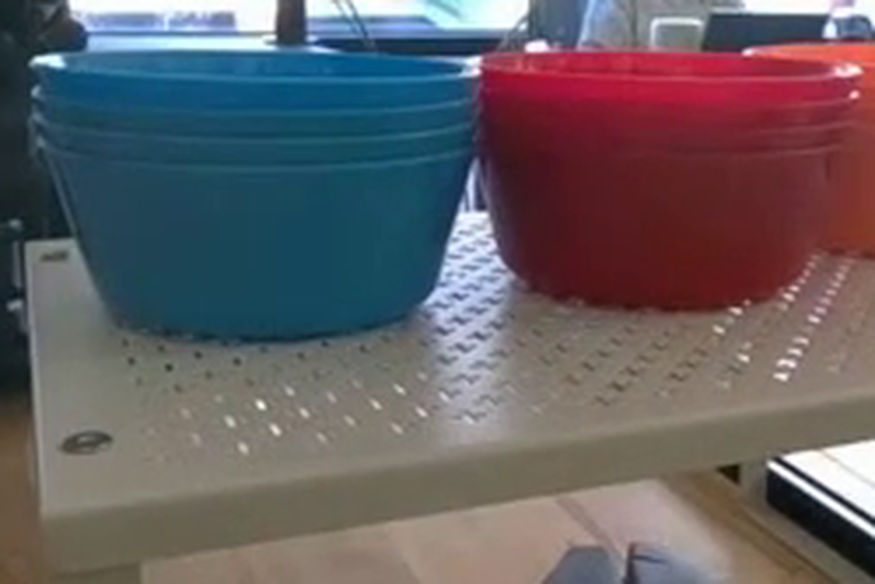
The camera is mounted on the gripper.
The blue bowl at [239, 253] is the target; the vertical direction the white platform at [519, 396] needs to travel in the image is up.
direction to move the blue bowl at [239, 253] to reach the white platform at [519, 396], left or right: right
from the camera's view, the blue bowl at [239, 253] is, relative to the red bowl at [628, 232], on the left.
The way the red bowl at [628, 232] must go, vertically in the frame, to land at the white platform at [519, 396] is down.
